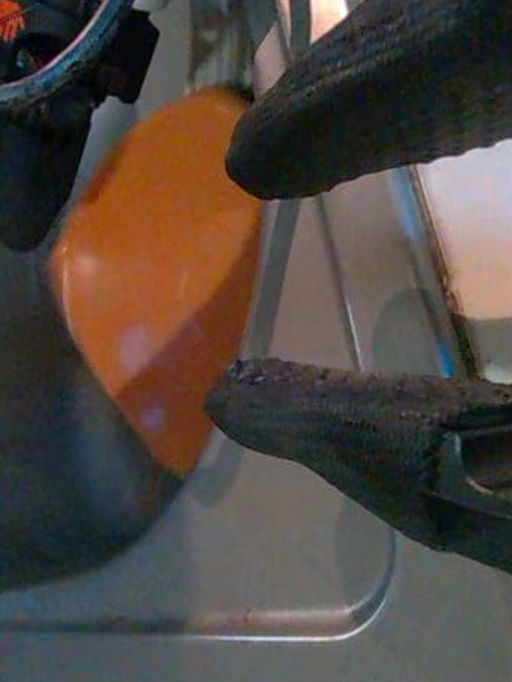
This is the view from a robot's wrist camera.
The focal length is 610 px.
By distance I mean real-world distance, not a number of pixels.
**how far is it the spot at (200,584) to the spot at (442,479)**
3.7 inches

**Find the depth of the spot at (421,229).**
4.4 inches

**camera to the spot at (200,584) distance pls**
5.4 inches

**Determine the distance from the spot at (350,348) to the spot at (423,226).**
1.0 inches

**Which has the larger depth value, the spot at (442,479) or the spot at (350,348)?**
the spot at (350,348)

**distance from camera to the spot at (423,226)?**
4.4 inches

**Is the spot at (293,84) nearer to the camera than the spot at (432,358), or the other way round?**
the spot at (293,84)

